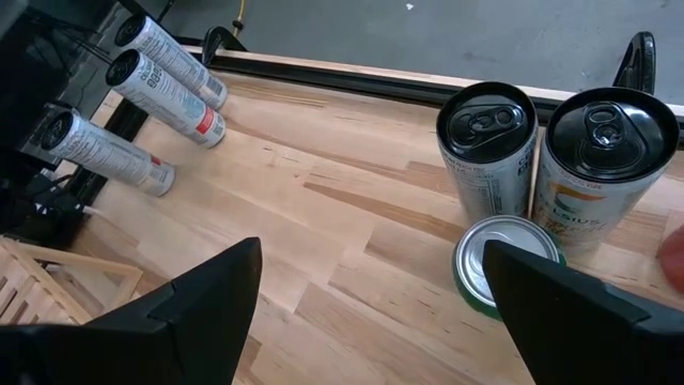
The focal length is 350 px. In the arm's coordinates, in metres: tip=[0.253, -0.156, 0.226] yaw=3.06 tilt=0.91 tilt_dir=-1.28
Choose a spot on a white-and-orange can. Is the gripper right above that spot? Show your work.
White-and-orange can: pixel (600, 160)
Where the gripper would land: (476, 322)
Gap right in the image ≈ 0.086 m
Gap up in the image ≈ 0.055 m
Image right, in the arm's axes = (cos(yaw), sin(yaw)) = (cos(3.06), sin(3.06)) = (-0.997, 0.082)
Image up, in the arm's axes = (-sin(yaw), cos(yaw)) = (-0.082, -0.997)
Move = gap right × image right + gap up × image up = 0.086 × (-0.997, 0.082) + 0.055 × (-0.082, -0.997) = (-0.090, -0.048) m
Goal = tip + move = (0.253, -0.156) + (-0.090, -0.048) = (0.163, -0.204) m
Length of the move = √((-0.090)² + (-0.048)²) = 0.102 m
Lined up (within 0.02 m)? 0.102 ≥ 0.02, so no
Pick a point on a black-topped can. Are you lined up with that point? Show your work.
Black-topped can: pixel (487, 139)
Where the gripper would land: (476, 322)
Gap right in the image ≈ 0.039 m
Gap up in the image ≈ 0.080 m
Image right, in the arm's axes = (cos(yaw), sin(yaw)) = (cos(3.06), sin(3.06)) = (-0.997, 0.082)
Image up, in the arm's axes = (-sin(yaw), cos(yaw)) = (-0.082, -0.997)
Move = gap right × image right + gap up × image up = 0.039 × (-0.997, 0.082) + 0.080 × (-0.082, -0.997) = (-0.045, -0.077) m
Goal = tip + move = (0.253, -0.156) + (-0.045, -0.077) = (0.208, -0.233) m
Length of the move = √((-0.045)² + (-0.077)²) = 0.089 m
Lined up (within 0.02 m)? 0.089 ≥ 0.02, so no
